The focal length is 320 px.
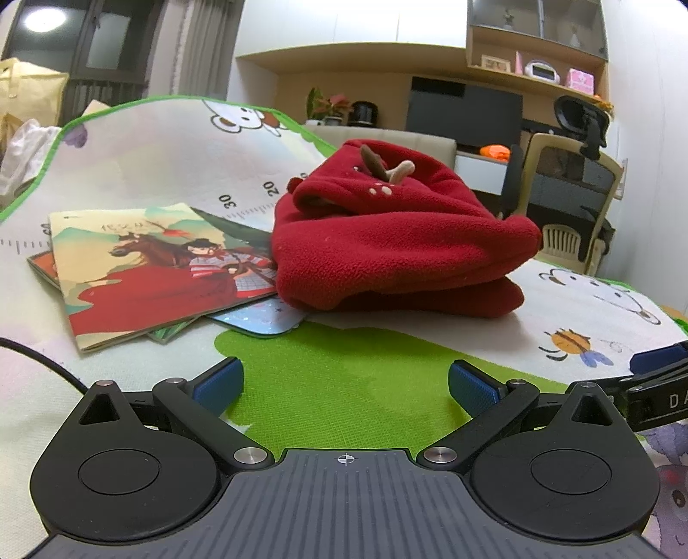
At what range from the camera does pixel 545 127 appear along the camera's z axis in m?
1.543

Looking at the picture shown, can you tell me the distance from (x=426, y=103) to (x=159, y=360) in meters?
2.013

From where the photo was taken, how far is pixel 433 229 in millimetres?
200

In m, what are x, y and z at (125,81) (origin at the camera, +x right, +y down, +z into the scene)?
(-1.749, -1.621, 1.717)

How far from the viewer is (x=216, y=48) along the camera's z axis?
2208 mm

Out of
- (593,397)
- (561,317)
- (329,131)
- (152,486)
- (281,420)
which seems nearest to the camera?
(152,486)

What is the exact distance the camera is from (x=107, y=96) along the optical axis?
164.9cm

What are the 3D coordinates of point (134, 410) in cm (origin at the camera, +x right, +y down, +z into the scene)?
(-6.4, 3.8, 7.7)

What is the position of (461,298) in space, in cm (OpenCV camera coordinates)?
(9.0, 1.0, 23.7)

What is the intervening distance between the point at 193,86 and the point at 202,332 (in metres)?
2.980

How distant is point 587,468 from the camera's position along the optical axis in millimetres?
44

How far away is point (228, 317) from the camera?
0.669 feet

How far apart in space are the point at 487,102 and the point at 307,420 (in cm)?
203.6

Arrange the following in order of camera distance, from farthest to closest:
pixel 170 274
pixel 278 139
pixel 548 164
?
1. pixel 548 164
2. pixel 278 139
3. pixel 170 274

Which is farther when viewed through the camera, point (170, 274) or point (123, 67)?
point (123, 67)

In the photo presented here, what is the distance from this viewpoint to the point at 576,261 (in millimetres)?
1038

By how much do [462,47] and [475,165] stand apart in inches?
25.83

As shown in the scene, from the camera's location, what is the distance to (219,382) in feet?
0.362

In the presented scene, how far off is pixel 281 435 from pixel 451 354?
122 millimetres

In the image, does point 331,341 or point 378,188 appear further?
point 378,188

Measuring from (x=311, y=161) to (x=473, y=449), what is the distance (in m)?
0.738

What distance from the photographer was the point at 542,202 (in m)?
1.044

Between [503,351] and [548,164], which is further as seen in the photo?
[548,164]
